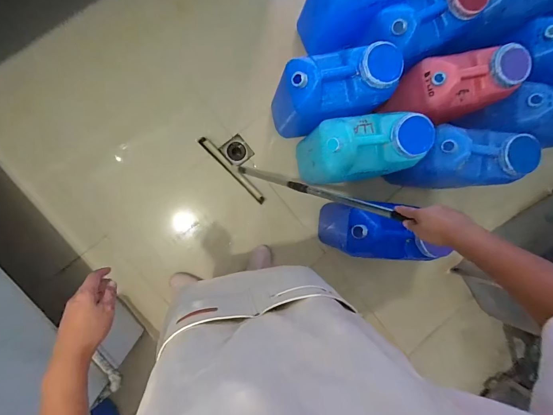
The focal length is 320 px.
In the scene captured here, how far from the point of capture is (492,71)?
1.025 metres

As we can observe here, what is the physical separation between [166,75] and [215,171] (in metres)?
0.519

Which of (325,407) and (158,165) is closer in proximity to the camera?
(325,407)

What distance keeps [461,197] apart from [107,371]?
1.458 metres

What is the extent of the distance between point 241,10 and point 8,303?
1348 millimetres

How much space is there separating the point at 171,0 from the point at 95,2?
292 mm

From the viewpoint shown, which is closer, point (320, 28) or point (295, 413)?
point (295, 413)

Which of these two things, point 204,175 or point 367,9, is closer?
point 367,9

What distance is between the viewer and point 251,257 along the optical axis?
124.1 cm

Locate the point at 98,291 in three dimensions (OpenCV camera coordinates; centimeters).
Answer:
(-25.0, 11.8, 44.5)

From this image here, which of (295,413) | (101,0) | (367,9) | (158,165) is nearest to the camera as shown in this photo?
(295,413)

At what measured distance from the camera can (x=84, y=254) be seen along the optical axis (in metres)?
1.142

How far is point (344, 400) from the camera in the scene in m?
0.231

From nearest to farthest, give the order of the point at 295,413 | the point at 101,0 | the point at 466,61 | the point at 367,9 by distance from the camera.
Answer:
the point at 295,413
the point at 367,9
the point at 466,61
the point at 101,0

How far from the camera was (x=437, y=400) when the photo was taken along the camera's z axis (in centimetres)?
22.6

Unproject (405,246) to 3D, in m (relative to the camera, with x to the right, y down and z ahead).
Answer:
(0.385, 0.116, 0.931)

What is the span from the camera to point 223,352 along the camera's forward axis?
0.354 m

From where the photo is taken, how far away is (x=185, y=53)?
149.6 cm

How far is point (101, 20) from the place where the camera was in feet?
4.303

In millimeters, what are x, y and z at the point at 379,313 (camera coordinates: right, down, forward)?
(464, 477, 1404)

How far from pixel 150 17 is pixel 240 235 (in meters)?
1.012

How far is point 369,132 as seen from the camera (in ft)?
3.087

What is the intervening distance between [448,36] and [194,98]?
113.0cm
